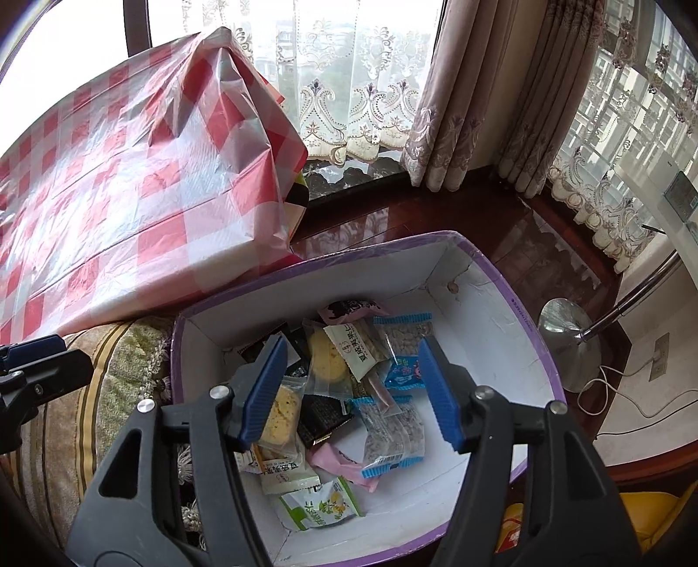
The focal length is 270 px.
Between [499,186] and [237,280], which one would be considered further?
[499,186]

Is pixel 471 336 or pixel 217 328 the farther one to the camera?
pixel 471 336

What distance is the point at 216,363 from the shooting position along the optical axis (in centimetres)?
25.8

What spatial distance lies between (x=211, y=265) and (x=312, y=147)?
3.022 feet

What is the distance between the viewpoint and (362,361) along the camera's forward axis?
0.897ft

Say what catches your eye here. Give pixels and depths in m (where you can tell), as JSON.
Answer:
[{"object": "green-and-white packet", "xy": [323, 506]}, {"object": "yellow cake packet", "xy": [279, 415], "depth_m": 0.226}, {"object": "clear blue-edged seed packet", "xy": [393, 432]}, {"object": "box", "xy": [502, 305], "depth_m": 0.256}, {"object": "pink wrapper", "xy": [336, 462], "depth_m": 0.219}, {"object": "cushion", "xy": [109, 384]}]

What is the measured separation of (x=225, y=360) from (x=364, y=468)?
7.66 inches

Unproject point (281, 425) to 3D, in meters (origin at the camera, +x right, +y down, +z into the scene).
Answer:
(-0.069, 0.148, 0.222)

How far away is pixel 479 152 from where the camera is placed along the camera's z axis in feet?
3.887

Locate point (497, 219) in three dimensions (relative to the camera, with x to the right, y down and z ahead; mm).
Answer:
(795, -286, 1312)

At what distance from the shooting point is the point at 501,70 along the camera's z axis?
28.79 inches

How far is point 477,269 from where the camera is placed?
275 mm

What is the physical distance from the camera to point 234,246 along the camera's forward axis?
8.25 inches

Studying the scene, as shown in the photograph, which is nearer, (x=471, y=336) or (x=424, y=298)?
(x=471, y=336)

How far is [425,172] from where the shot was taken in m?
1.081

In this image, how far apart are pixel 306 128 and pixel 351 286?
0.845 metres

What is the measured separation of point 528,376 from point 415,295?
0.618 ft

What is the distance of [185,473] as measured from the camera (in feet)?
0.385
